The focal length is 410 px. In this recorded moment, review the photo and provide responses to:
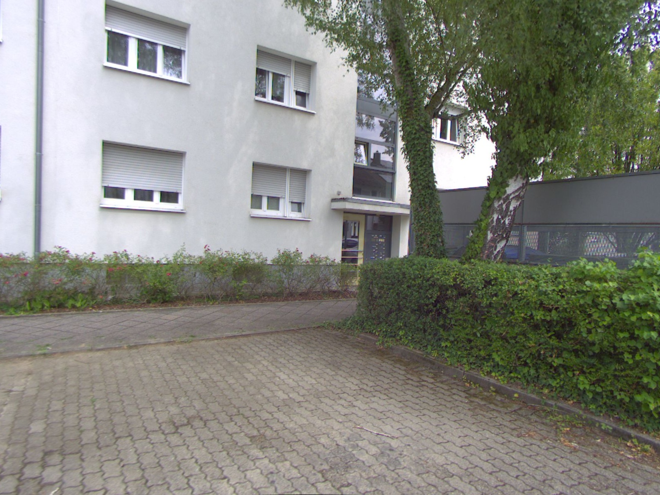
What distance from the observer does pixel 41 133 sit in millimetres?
7683

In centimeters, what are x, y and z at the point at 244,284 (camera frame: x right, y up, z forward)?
(-217, -90, 1021)

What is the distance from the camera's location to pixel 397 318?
5.83 meters

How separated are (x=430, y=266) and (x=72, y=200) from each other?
281 inches

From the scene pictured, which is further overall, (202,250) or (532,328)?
(202,250)

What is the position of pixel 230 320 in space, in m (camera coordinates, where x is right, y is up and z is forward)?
(-1.69, -1.19, 6.78)

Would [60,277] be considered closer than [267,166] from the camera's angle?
Yes

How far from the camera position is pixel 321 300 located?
30.3 ft

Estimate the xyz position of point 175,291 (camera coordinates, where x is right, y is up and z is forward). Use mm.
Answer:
(-3539, -962, 9155)

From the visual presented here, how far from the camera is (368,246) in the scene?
41.8ft

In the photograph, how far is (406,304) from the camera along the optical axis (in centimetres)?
553

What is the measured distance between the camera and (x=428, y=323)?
5413mm

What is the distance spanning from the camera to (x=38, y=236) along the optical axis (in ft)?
25.4

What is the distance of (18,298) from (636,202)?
9.09 m

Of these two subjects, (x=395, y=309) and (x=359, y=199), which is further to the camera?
(x=359, y=199)

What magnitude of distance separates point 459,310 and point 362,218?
7.88 m

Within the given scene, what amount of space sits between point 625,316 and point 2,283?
8068mm

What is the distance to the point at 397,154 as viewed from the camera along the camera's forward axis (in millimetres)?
6392

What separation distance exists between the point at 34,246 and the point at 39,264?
0.80 m

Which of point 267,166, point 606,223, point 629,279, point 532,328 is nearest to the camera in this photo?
point 629,279

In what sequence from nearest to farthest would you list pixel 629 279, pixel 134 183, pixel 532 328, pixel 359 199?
pixel 629 279
pixel 532 328
pixel 134 183
pixel 359 199

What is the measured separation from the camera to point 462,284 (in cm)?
486

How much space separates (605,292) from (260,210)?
827cm
